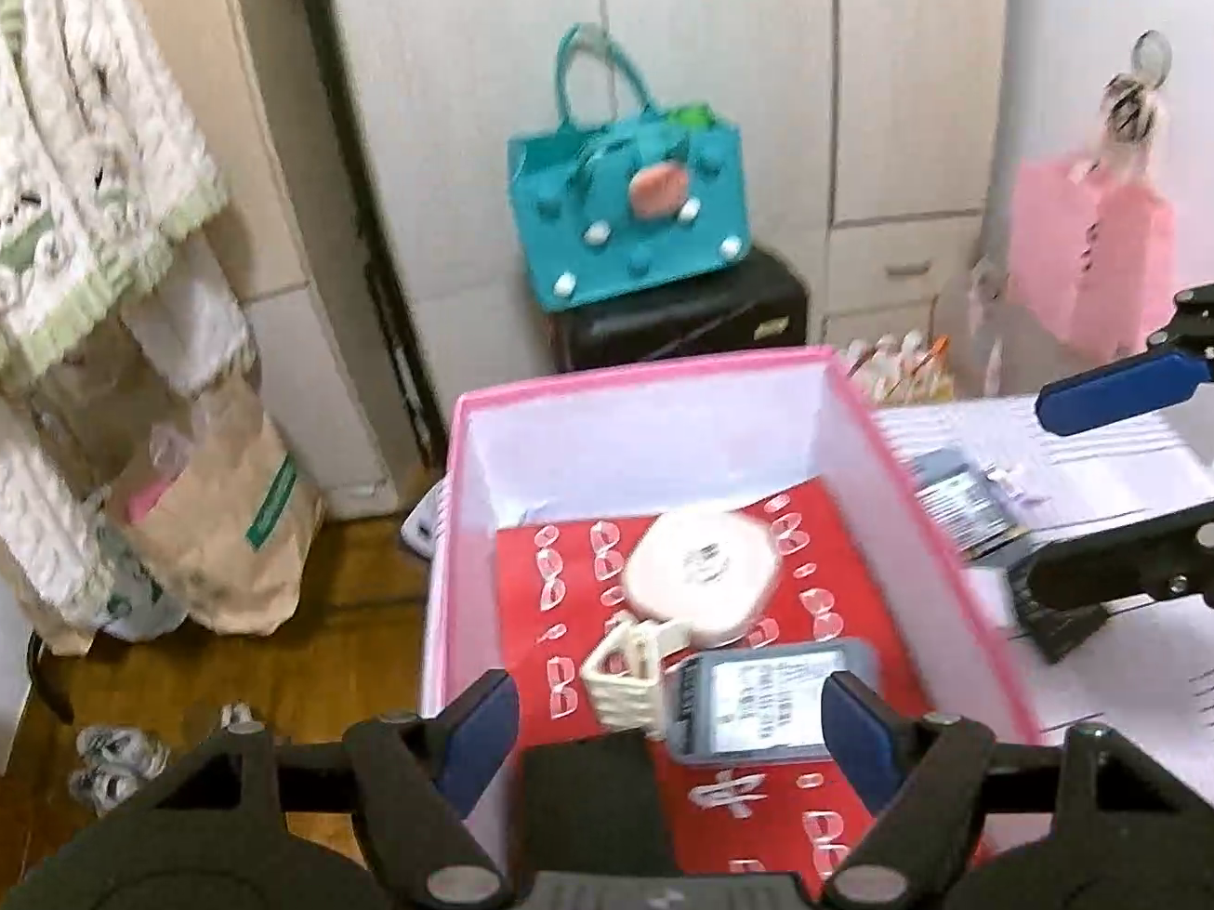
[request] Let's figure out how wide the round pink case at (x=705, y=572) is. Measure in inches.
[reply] 2.9 inches
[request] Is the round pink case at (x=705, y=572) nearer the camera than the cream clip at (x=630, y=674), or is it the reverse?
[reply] the cream clip
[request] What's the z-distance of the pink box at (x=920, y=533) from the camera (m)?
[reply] 0.287 metres
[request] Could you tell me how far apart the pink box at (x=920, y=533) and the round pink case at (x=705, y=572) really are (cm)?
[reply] 11.2 centimetres
